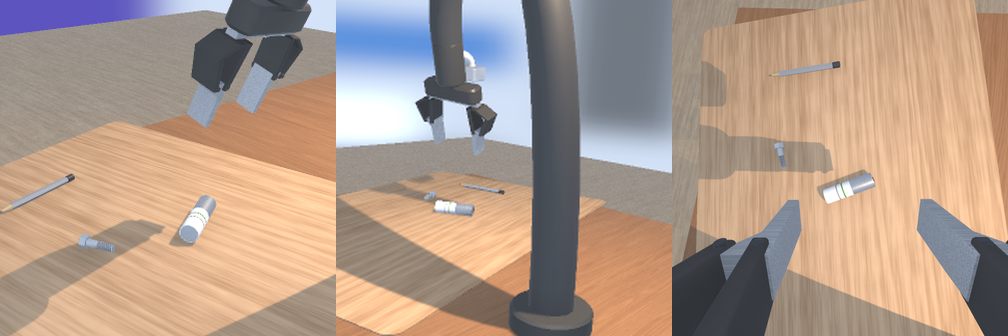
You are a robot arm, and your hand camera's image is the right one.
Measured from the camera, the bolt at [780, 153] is 250 mm away.
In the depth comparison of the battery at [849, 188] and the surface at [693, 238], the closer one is the battery at [849, 188].
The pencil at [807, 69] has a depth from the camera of 259 mm.
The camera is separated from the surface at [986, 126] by 226 mm.
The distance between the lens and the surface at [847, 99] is 254 mm.
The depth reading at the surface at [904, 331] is 217 mm.
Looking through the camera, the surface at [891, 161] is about 238 mm away.
